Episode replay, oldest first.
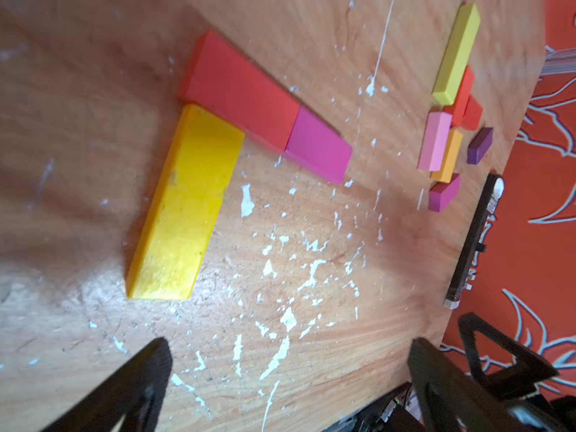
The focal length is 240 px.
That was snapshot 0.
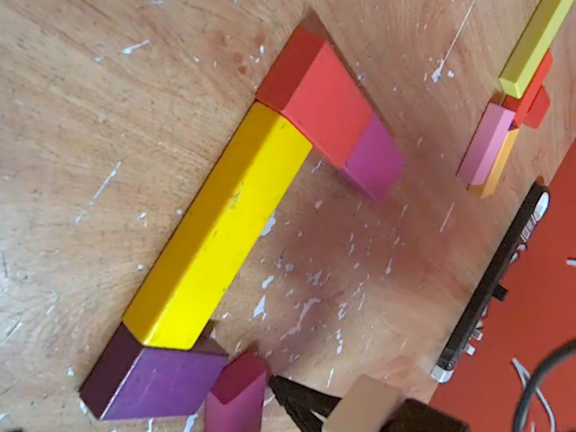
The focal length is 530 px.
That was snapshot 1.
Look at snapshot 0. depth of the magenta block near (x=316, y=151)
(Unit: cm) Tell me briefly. Roughly 16.2 centimetres.
